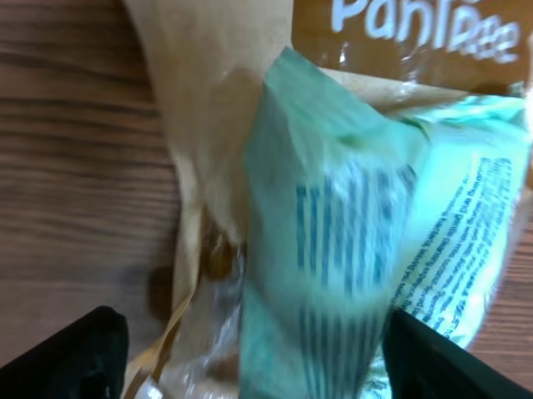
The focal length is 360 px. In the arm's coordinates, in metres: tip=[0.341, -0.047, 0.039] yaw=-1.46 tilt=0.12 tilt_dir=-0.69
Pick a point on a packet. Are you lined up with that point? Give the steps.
Packet: at (213, 39)
Where the gripper would land: (247, 326)
Error right in the picture ≈ -0.008 m
Error up in the picture ≈ 0.071 m
Picture right, in the arm's axes = (cos(yaw), sin(yaw)) = (cos(-1.46), sin(-1.46)) = (0.111, -0.994)
Picture up, in the arm's axes = (-sin(yaw), cos(yaw)) = (0.994, 0.111)
Move = error right × picture right + error up × picture up = -0.008 × (0.111, -0.994) + 0.071 × (0.994, 0.111) = (0.070, 0.016) m
Goal = tip + move = (0.341, -0.047) + (0.070, 0.016) = (0.411, -0.031) m
Length of the move = √(0.070² + 0.016²) = 0.072 m
Lined up (within 0.02 m)? 0.072 ≥ 0.02, so no
